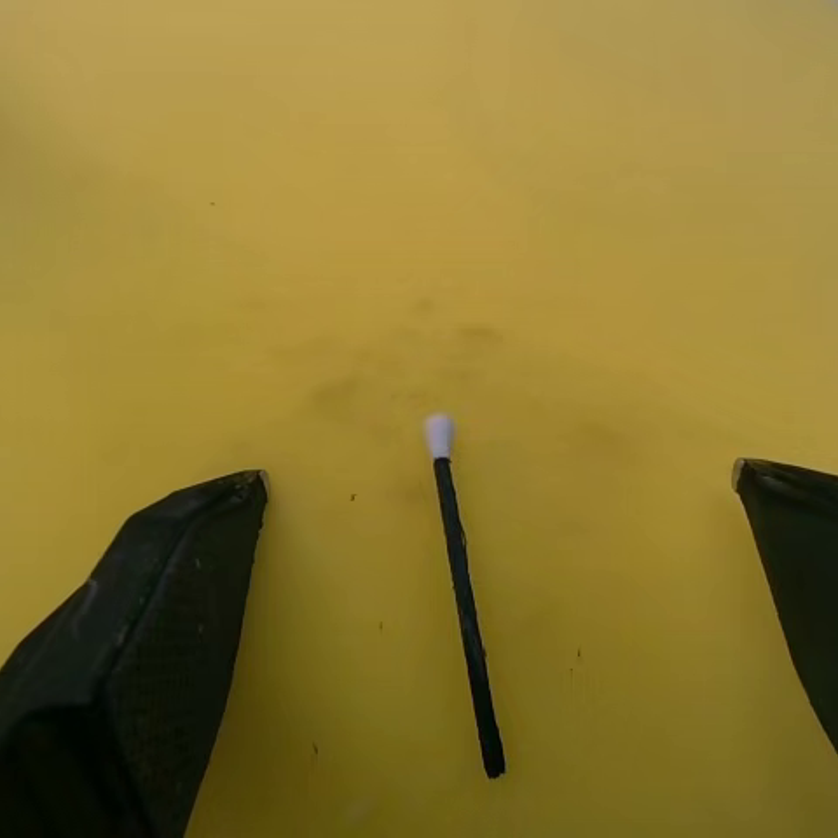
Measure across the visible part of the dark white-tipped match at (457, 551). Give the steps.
Actual size ≈ 5.5 cm
Edge pixels: (436, 414), (492, 778)
Size in the image = sqrt((492 - 436)^2 + (778 - 414)^2) = 368 px
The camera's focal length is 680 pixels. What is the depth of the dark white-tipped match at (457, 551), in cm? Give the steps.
Depth = focal length * actual size / size in the image = 680 * 5.5 / 368 = 10.2 cm
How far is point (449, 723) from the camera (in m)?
0.09
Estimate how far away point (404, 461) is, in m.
0.11
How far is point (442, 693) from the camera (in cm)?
9.2
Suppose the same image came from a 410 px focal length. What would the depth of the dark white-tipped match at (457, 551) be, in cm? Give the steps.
Depth = focal length * actual size / size in the image = 410 * 5.5 / 368 = 6.1 cm
